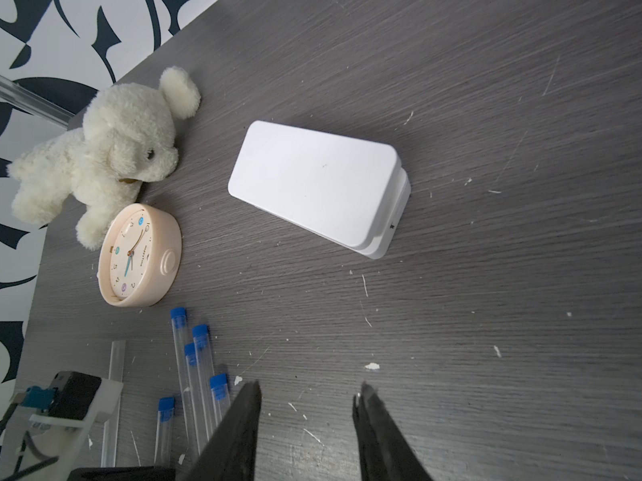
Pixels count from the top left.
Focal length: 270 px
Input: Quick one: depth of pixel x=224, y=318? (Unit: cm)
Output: 28.5 centimetres.
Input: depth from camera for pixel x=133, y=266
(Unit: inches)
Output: 13.0 inches.
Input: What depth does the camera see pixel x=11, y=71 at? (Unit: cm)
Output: 57.2 centimetres.
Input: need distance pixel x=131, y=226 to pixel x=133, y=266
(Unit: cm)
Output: 5.4 centimetres.
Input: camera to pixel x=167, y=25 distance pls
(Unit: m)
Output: 0.503 metres.
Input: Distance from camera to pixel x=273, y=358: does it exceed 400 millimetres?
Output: Nope.
